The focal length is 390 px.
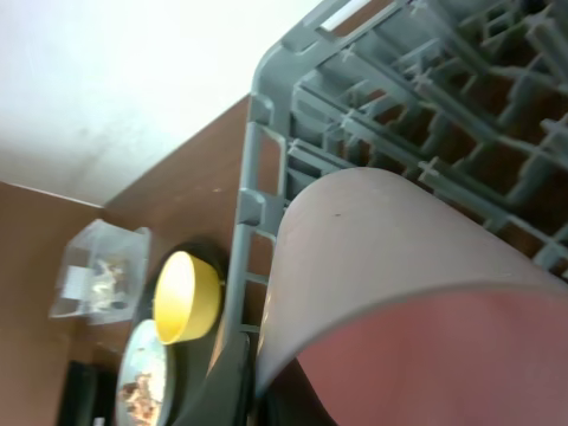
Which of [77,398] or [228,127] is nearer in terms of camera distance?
[228,127]

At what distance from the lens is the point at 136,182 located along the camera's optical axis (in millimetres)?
953

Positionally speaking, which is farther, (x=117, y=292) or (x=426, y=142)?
(x=117, y=292)

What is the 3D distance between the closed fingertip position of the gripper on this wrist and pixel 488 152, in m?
0.231

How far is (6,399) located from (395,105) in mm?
1176

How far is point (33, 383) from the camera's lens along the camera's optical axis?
98.6cm

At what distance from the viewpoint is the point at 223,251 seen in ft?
1.721

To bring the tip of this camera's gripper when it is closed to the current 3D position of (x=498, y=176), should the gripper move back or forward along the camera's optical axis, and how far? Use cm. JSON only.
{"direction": "forward", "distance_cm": 16.2}

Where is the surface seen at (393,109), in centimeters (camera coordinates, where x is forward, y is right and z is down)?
(34.2, 9.4, -9.0)

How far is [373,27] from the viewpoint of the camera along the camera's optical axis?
30.9 centimetres

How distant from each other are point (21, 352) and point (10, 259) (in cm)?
25.6

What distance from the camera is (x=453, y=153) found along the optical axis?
0.936 ft

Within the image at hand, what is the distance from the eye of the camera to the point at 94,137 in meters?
0.763

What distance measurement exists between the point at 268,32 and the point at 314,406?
0.484 metres

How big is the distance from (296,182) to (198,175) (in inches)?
13.59

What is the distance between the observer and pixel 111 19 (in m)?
0.461

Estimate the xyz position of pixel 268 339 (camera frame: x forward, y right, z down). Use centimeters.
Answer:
(8.4, -0.4, 2.8)

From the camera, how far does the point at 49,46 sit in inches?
20.06

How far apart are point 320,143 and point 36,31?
16.44 inches

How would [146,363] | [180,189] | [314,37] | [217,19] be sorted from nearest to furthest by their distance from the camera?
[314,37] < [217,19] < [146,363] < [180,189]

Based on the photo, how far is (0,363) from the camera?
0.954 m

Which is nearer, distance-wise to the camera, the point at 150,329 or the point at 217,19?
the point at 217,19

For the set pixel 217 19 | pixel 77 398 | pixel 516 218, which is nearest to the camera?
pixel 516 218

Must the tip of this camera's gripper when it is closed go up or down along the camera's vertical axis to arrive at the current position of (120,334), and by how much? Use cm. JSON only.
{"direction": "down", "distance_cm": 21.4}

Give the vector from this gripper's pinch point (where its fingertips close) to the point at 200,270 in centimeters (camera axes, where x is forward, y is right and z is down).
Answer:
(38.0, -9.7, 3.7)

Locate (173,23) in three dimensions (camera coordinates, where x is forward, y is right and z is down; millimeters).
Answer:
(463, -137, -235)

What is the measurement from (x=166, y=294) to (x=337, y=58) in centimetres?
38.0
